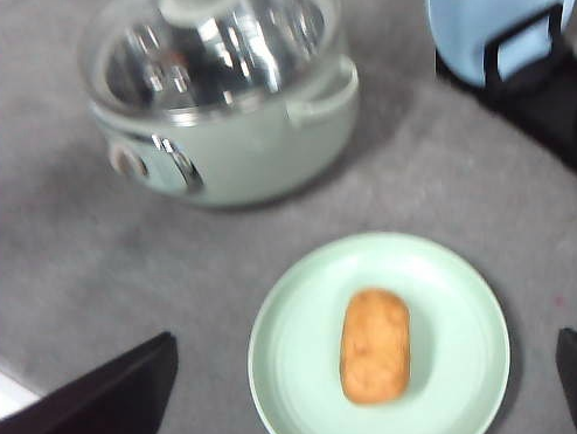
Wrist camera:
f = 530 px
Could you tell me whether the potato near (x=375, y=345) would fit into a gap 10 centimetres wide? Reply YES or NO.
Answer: YES
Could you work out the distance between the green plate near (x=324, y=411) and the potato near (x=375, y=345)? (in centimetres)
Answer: The 3D distance between the green plate near (x=324, y=411) and the potato near (x=375, y=345) comes to 7.1 centimetres.
